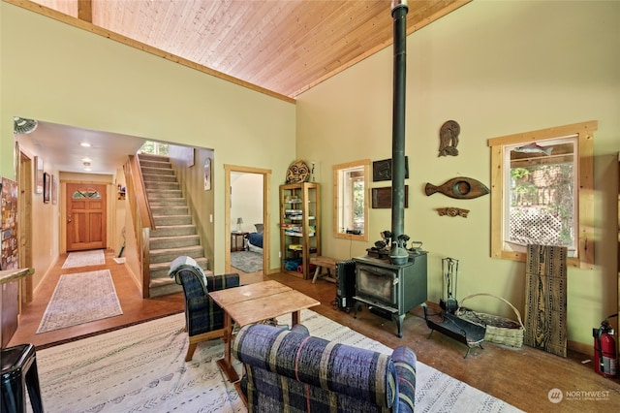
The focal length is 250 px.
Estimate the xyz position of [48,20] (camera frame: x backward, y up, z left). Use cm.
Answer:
(-298, 220, 309)

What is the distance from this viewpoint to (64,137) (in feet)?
12.1

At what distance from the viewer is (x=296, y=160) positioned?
5.61 metres

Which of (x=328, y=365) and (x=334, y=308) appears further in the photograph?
(x=334, y=308)

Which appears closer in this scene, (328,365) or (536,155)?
(328,365)

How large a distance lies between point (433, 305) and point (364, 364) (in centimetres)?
307

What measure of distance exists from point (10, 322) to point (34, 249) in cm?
189

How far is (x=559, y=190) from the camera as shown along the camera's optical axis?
2613mm

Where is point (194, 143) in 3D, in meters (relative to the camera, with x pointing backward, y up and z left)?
(-4.17, 1.03, 1.92)

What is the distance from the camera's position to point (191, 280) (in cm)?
230

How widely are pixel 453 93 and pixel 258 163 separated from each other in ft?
11.3

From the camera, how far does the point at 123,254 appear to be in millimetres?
6738

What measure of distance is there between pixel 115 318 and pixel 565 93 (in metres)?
5.63

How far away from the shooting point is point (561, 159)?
260 cm

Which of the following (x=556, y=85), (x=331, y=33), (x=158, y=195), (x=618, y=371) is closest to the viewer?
(x=618, y=371)

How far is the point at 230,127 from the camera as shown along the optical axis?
15.2ft

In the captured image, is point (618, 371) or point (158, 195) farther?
point (158, 195)

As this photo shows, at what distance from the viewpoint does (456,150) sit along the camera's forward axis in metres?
3.23

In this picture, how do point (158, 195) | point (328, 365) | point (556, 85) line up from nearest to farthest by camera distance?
point (328, 365) → point (556, 85) → point (158, 195)

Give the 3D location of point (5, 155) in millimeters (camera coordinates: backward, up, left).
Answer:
(-2762, 557, 3339)

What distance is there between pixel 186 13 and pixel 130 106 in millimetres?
1520

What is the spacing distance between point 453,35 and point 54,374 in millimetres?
5496

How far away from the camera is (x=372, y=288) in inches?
121
